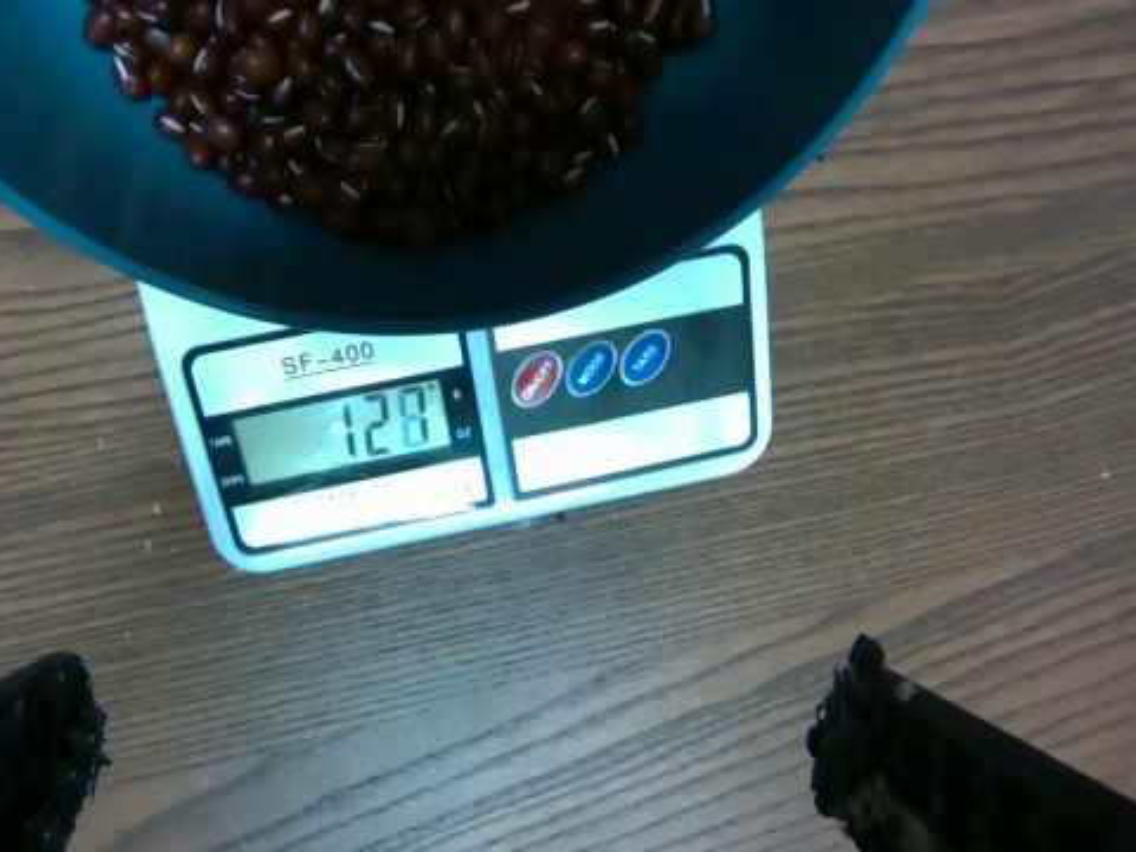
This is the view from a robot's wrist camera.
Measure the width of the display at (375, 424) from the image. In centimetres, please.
About 1.8 cm.
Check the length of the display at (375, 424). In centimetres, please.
About 5.1 cm.
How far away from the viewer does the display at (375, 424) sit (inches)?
About 7.7 in.
